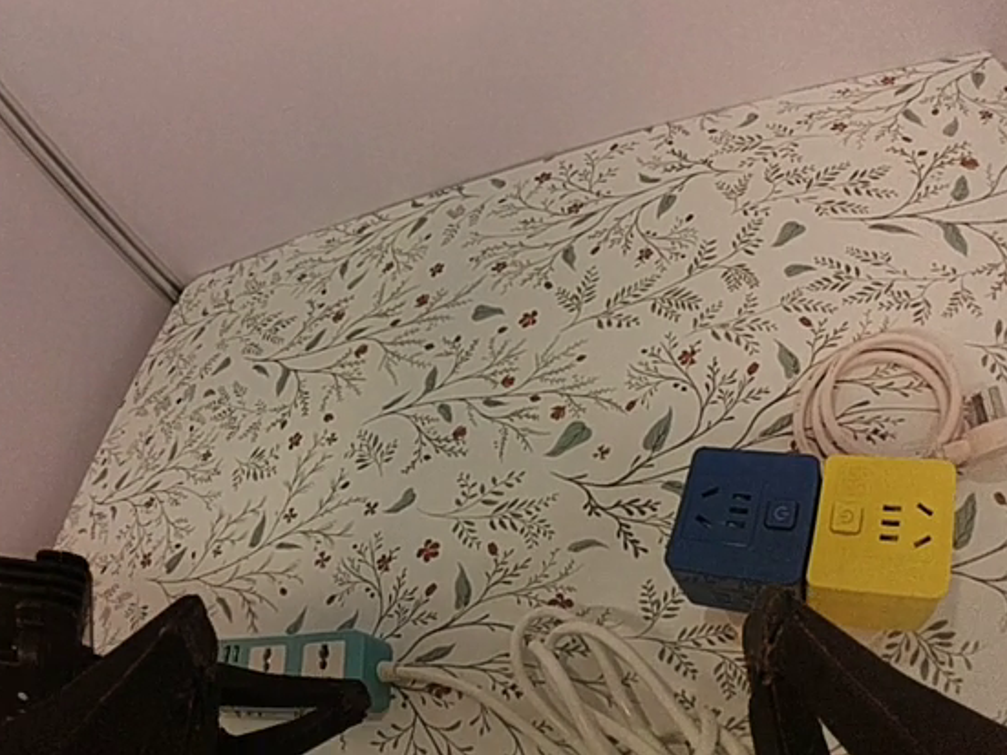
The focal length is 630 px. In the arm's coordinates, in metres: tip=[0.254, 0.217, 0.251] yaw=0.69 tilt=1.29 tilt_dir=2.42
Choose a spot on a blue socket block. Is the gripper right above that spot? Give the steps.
Blue socket block: at (744, 527)
Going straight down, the gripper lands at: (713, 740)
Error right in the image ≈ 0.040 m
Error up in the image ≈ 0.074 m
Image right, in the arm's axes = (cos(yaw), sin(yaw)) = (cos(0.69), sin(0.69)) = (0.771, 0.637)
Image up, in the arm's axes = (-sin(yaw), cos(yaw)) = (-0.637, 0.771)
Move = error right × image right + error up × image up = 0.040 × (0.771, 0.637) + 0.074 × (-0.637, 0.771) = (-0.016, 0.083) m
Target = tip + move = (0.254, 0.217) + (-0.016, 0.083) = (0.238, 0.300) m
Length of the move = √((-0.016)² + 0.083²) = 0.085 m
Lined up (within 0.02 m)? 0.085 ≥ 0.02, so no
